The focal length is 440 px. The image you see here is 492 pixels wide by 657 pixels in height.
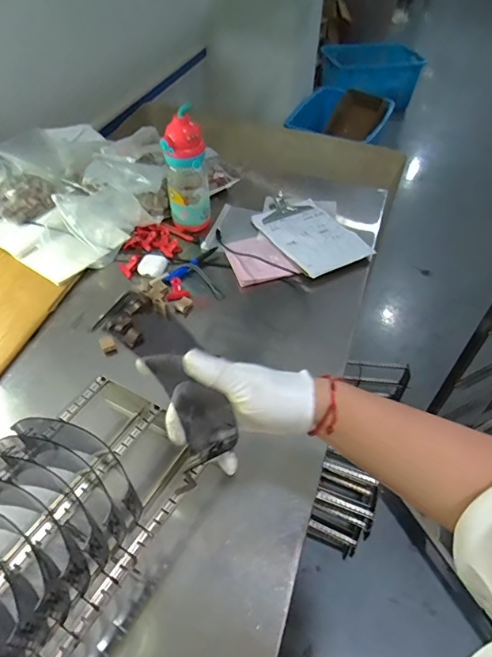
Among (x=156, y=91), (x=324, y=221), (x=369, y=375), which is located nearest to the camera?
(x=324, y=221)

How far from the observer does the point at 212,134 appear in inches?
67.98

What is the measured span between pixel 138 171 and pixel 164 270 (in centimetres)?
17.9

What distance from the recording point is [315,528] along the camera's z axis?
1.19 m

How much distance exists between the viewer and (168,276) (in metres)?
0.74

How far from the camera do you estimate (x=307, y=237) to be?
82.5 centimetres

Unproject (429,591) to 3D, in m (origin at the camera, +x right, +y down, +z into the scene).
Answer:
(0.476, 0.684, 1.151)

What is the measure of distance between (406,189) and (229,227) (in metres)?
1.83

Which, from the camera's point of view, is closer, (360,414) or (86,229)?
(360,414)

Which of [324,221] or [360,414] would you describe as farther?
[324,221]

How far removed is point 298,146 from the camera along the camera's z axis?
5.307 feet

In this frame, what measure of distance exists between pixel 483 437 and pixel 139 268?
1.907 ft

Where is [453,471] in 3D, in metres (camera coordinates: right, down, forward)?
(0.177, 0.121, 0.376)

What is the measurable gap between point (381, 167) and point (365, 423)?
1246 millimetres

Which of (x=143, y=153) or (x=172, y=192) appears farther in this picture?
(x=143, y=153)

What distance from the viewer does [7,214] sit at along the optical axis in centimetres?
81.0

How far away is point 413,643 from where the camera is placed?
3.620ft

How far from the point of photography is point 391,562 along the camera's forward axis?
1192mm

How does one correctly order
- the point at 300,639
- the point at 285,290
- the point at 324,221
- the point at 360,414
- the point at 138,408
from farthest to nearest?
the point at 300,639
the point at 324,221
the point at 285,290
the point at 138,408
the point at 360,414

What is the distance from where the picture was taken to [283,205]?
88.9cm

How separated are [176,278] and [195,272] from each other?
0.139 feet

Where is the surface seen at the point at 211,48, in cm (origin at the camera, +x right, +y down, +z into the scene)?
(-17.2, -139.5, 220.7)

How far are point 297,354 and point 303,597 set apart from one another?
2.694ft
